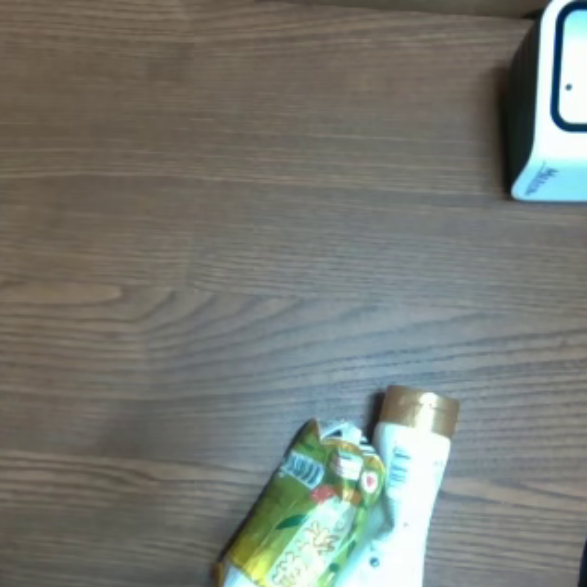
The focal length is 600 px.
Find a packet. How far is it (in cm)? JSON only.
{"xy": [284, 558], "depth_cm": 36.0}
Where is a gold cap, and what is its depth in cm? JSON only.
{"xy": [415, 408], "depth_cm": 37.7}
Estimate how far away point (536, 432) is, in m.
0.42
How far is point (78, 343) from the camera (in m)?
0.43
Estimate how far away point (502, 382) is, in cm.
43.0
